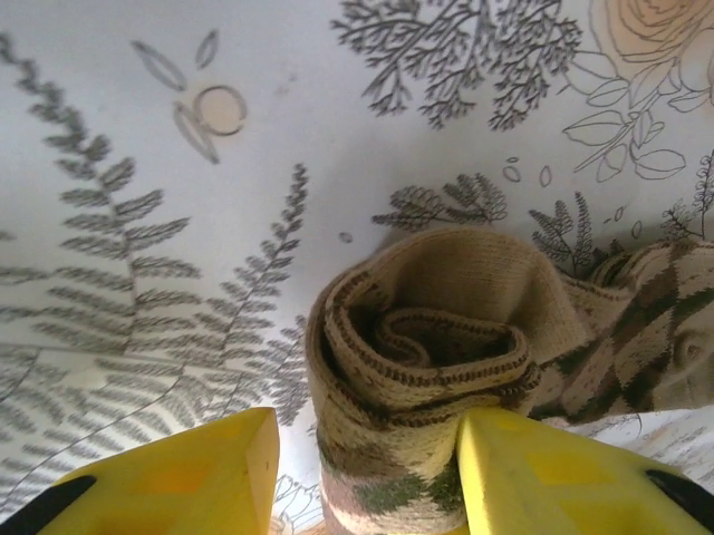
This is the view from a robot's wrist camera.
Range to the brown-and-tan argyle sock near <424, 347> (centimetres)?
9.3 centimetres
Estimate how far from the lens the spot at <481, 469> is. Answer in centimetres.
7.3 centimetres
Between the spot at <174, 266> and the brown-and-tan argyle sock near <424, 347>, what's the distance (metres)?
0.052 metres
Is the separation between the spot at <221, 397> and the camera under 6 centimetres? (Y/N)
N
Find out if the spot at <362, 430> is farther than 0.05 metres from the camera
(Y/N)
Y
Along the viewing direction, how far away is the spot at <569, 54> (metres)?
0.083 metres
